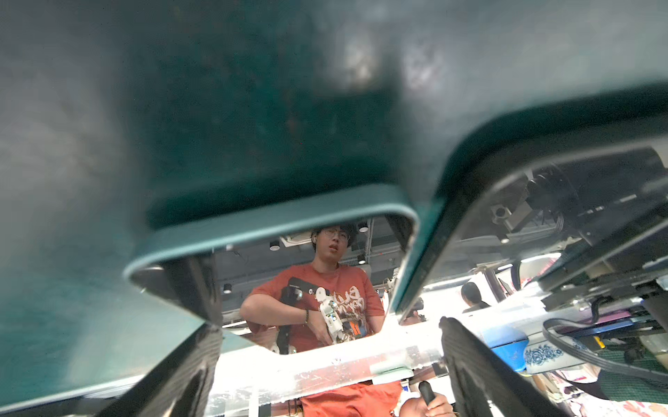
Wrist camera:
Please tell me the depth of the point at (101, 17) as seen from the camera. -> The camera is 2.9 cm from the point at (101, 17).
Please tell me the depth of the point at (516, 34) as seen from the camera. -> The camera is 3.7 cm from the point at (516, 34).
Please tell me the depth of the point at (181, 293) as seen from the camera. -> The camera is 6.5 cm from the point at (181, 293).
